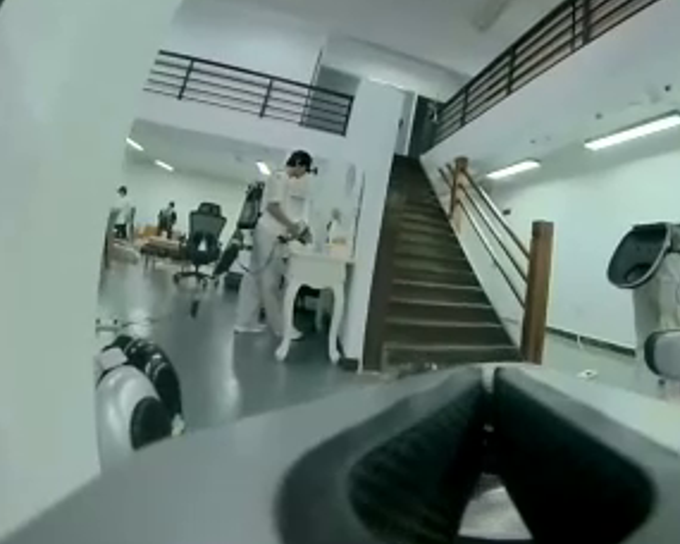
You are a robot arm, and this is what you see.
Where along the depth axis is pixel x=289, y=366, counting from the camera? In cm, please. Roughly 265.6 cm from the viewpoint.
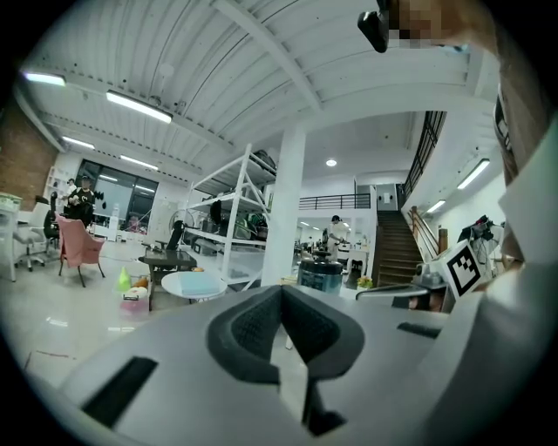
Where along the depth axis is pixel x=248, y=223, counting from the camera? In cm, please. Roughly 139.8 cm from the viewpoint.
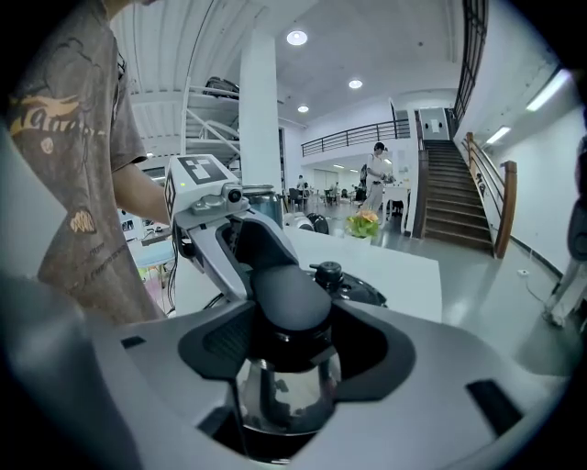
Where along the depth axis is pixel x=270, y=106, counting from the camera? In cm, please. Roughly 88.2 cm from the viewpoint.
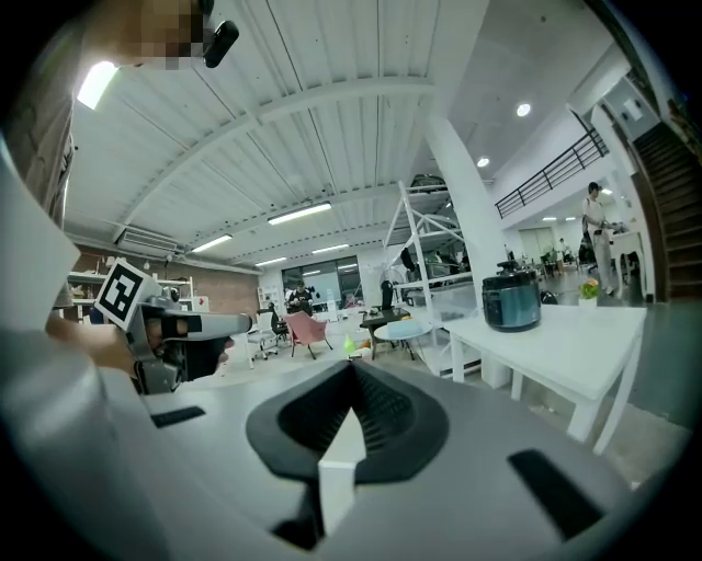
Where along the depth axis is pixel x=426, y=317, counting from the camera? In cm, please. Roughly 171.9 cm from the viewpoint.
